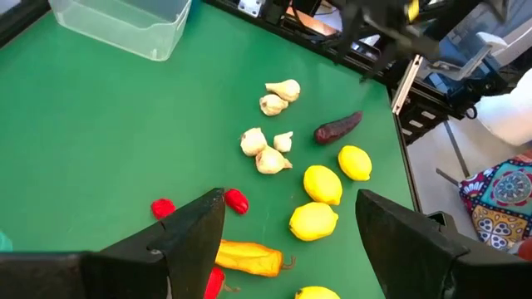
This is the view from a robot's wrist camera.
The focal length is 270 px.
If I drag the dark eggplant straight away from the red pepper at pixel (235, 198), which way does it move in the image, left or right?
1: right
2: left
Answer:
1
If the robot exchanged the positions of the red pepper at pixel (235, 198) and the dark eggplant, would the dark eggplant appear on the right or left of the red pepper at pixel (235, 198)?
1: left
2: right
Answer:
1
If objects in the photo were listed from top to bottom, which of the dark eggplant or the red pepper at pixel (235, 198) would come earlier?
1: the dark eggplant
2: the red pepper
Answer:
1
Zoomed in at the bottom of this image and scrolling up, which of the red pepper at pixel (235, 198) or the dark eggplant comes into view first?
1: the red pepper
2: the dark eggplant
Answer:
1
